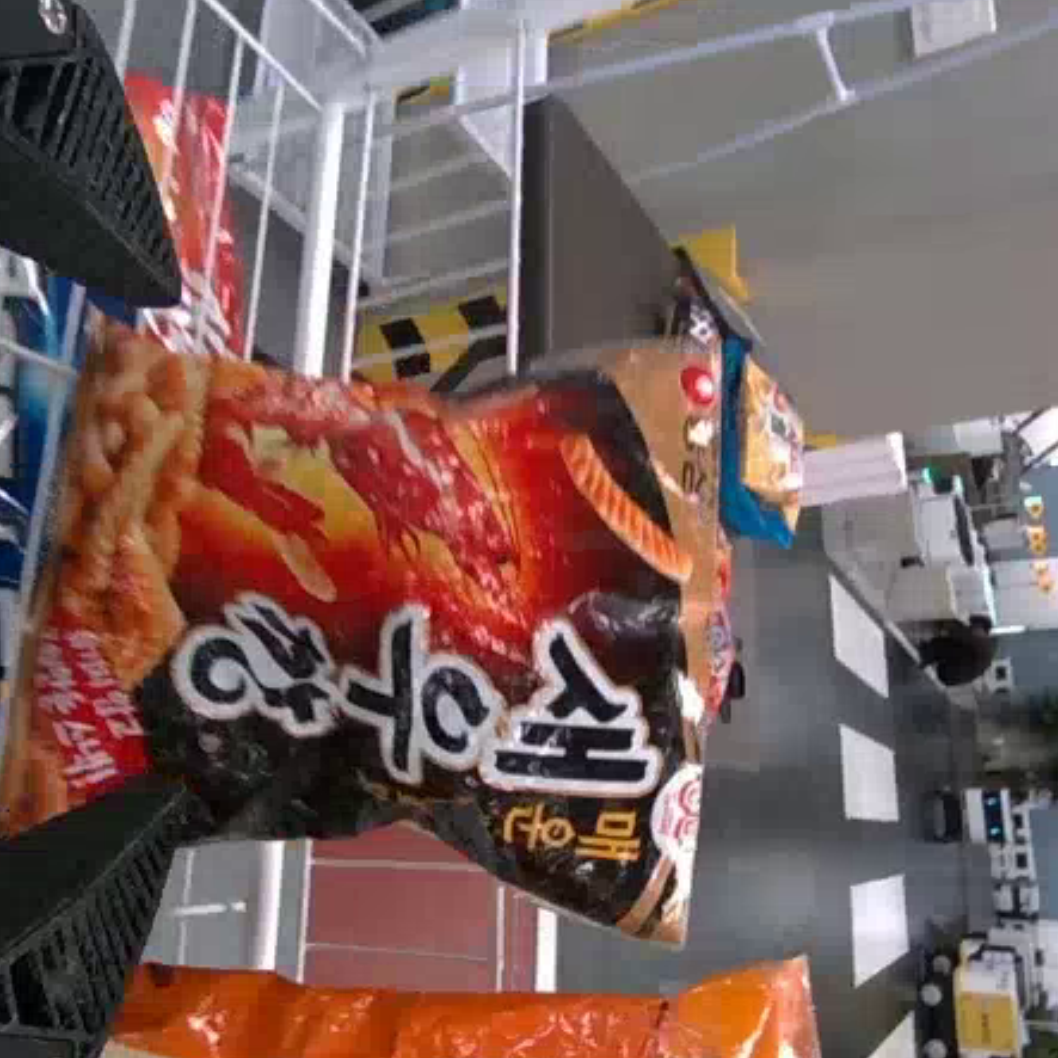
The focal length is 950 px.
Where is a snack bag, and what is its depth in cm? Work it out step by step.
Location: (357, 605)
Edge pixels: (59, 540), (709, 649)
Span in pixels = √((709 − 59)² + (649 − 540)²) = 659 px
Real span ≈ 17.5 cm
Depth = focal length × real span / span in pixels = 950 × 17.5 / 659 = 25.2 cm
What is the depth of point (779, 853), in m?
4.19
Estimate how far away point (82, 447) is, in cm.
25.6
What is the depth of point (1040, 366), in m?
1.76
